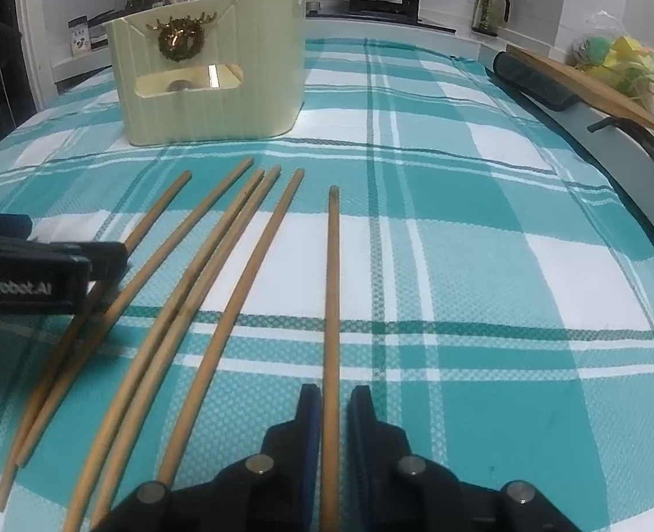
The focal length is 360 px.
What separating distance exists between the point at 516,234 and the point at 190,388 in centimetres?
19.9

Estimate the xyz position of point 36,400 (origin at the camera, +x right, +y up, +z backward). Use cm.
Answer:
(-13.0, -5.5, -10.9)

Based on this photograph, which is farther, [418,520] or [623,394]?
[623,394]

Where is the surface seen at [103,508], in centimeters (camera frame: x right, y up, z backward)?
(-7.9, -8.1, -8.3)

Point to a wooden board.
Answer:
(600, 87)

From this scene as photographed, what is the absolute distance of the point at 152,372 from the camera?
123 mm

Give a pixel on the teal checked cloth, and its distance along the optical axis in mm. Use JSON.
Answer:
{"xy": [513, 278], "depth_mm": 171}

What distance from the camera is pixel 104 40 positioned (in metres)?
0.681

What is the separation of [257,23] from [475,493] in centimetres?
28.2

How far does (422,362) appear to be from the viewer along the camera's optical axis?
136 mm

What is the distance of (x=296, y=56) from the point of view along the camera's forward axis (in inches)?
10.73

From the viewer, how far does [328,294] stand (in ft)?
0.525

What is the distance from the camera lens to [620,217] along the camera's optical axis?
9.15 inches

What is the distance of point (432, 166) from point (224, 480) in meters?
0.247

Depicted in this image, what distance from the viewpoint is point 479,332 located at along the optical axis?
0.146 meters

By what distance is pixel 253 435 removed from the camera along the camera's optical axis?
0.112m

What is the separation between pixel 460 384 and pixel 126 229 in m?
0.200

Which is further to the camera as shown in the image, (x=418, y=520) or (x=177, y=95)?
(x=177, y=95)

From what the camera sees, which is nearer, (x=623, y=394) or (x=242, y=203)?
(x=623, y=394)
